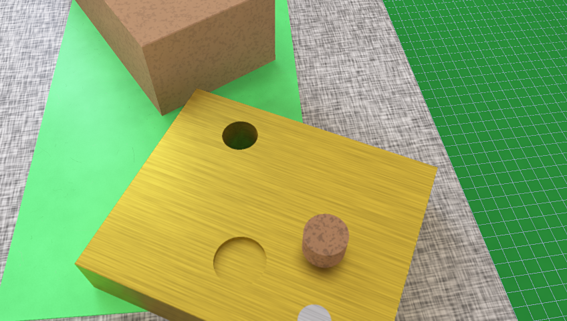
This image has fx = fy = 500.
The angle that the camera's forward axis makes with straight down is 35°.
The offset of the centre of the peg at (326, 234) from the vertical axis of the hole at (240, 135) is 11.7cm.
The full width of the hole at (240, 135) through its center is 2.9cm.
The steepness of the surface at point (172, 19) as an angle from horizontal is 0°.
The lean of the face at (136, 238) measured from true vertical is 90°.
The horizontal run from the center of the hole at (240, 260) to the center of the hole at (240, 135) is 10.9cm.
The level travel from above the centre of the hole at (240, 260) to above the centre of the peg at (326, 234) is 5.9cm.
